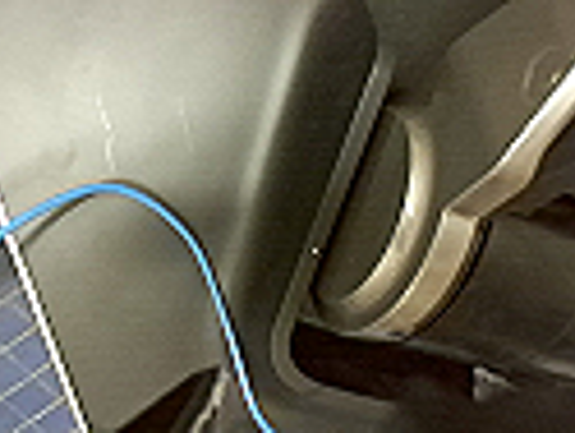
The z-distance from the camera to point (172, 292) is 22.6 cm.
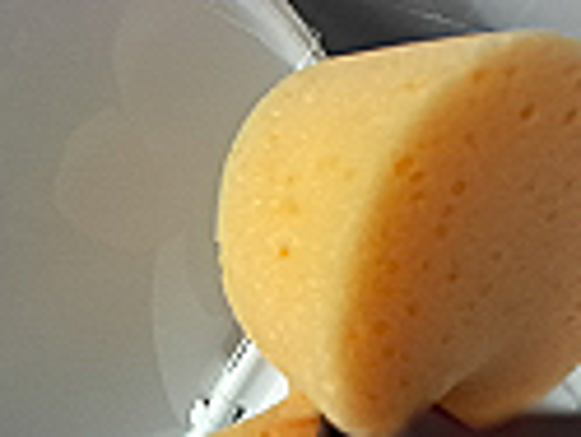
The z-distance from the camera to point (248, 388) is 31.1 cm.
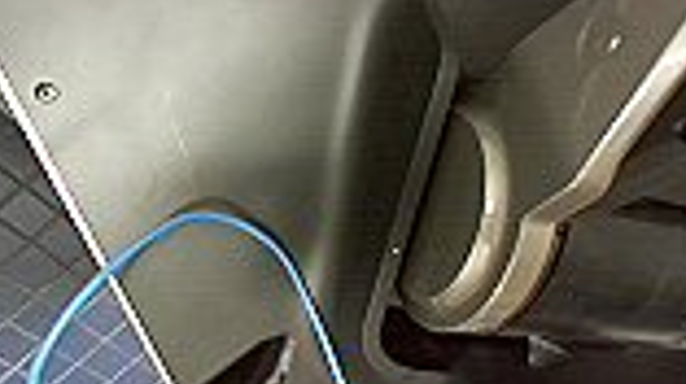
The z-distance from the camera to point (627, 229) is 17.3 cm.
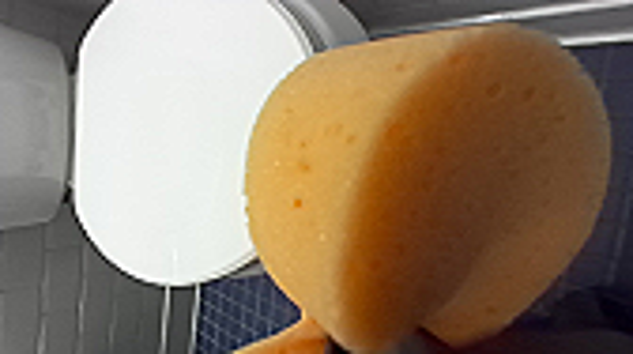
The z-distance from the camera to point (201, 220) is 33.0 cm.
